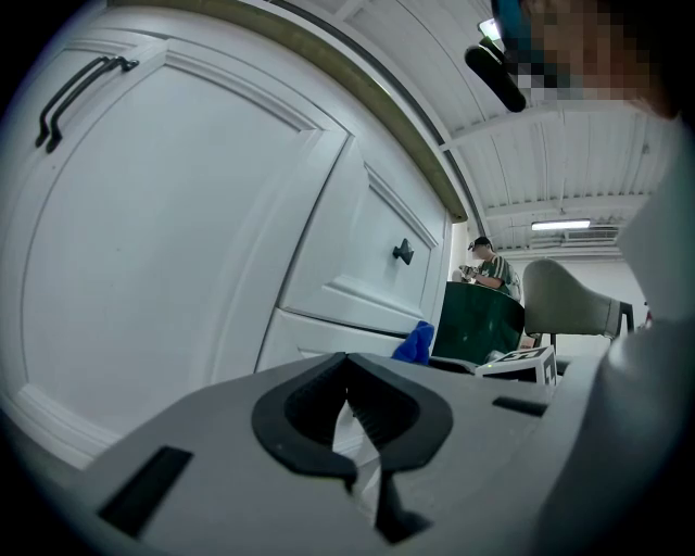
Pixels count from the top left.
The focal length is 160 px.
Which is at less depth: the cloth near (415,342) or the spot at (295,243)? The spot at (295,243)
Depth estimate for the spot at (478,291), please. No need to be exact. 628mm
Which is nearer to us in this shot, the spot at (439,217) or the spot at (226,198)? The spot at (226,198)
How distant is the spot at (295,243) from the spot at (397,140)? No need to be exact. 276mm
Give me the depth of the spot at (397,140). No need to be exact. 238mm
